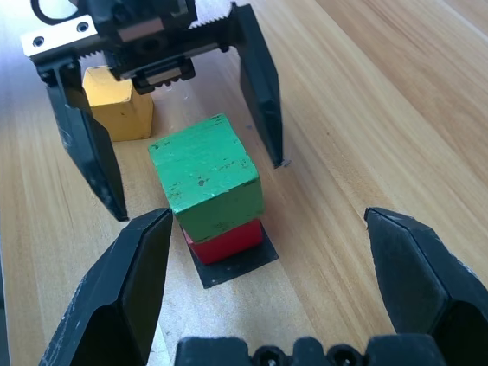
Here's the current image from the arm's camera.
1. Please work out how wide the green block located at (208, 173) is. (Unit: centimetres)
About 4.2 centimetres.
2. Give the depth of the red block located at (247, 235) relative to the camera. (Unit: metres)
About 0.208 metres.
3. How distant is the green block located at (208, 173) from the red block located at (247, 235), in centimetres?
About 6.3 centimetres.
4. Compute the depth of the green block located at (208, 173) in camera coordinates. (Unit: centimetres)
About 15.8 centimetres.
